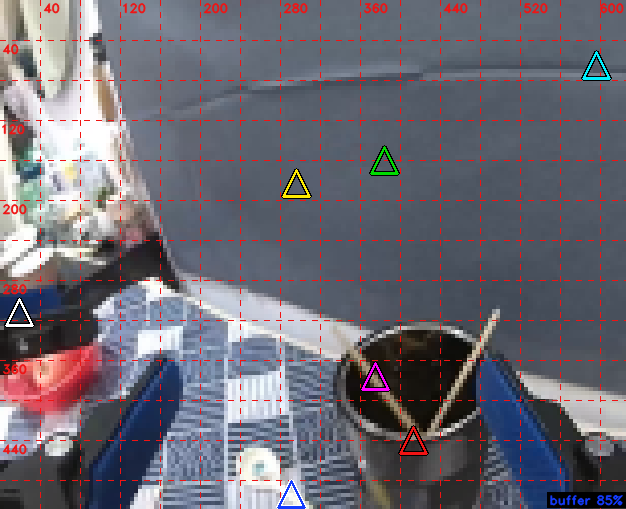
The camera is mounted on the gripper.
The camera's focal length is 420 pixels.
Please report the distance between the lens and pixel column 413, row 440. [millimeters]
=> roughly 209 mm
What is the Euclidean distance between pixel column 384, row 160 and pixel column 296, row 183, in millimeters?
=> roughly 130 mm
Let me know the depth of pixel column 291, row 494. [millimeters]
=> roughly 338 mm
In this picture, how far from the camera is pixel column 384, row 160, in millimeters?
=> roughly 387 mm
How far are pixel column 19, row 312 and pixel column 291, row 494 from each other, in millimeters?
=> roughly 277 mm
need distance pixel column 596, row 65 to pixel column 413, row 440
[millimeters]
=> roughly 280 mm
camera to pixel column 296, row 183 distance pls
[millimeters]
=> roughly 482 mm
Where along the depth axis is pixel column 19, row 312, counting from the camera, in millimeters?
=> roughly 222 mm
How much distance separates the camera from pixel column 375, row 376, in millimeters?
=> roughly 276 mm
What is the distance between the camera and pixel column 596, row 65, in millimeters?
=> roughly 223 mm
